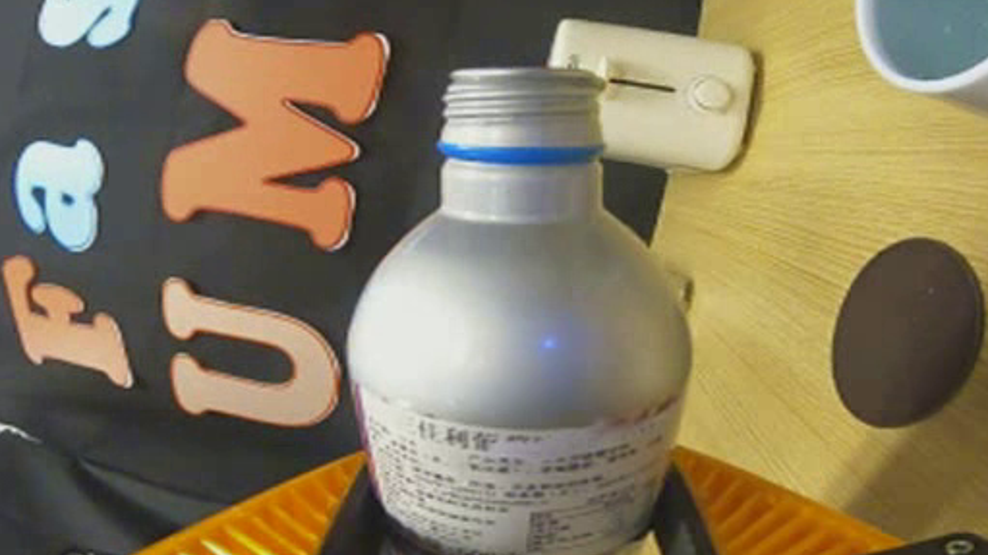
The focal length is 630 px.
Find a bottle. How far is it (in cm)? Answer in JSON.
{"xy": [519, 321], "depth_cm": 9.7}
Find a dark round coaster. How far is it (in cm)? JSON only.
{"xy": [913, 308], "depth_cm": 24.4}
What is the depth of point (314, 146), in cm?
81.6
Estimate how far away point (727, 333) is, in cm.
46.5
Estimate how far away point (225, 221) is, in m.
0.843
